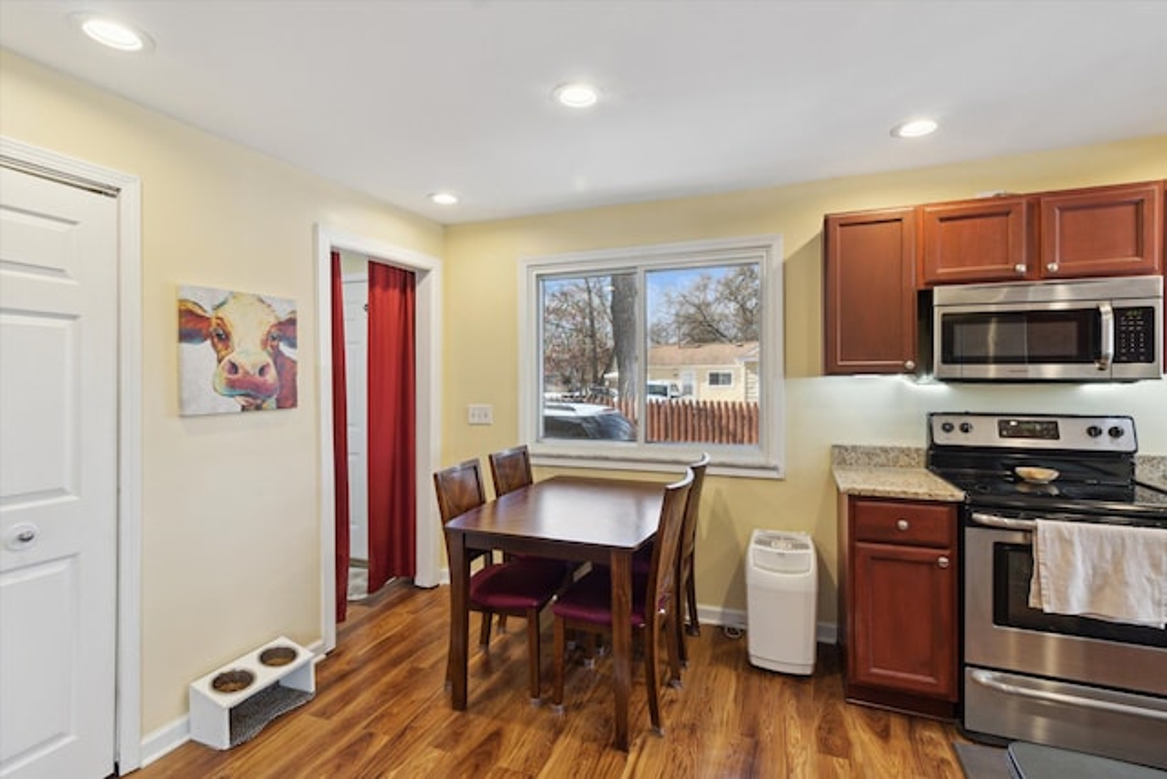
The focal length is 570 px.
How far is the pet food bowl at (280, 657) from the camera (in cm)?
256.6
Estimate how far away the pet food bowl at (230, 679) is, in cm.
235.5
